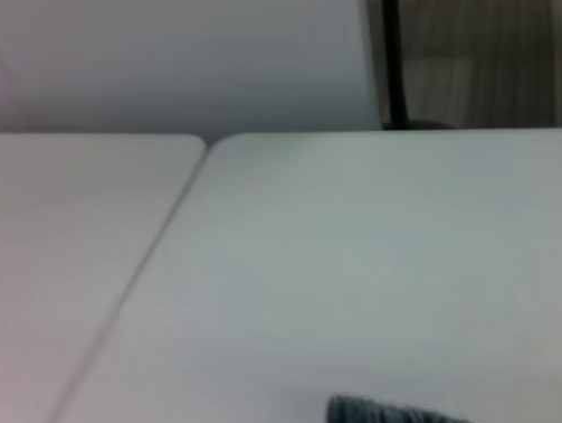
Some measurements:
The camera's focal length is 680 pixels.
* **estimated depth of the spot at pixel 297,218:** 22.4in
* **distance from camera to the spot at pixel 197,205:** 24.1in
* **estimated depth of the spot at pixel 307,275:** 20.2in
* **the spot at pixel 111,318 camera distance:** 20.5in
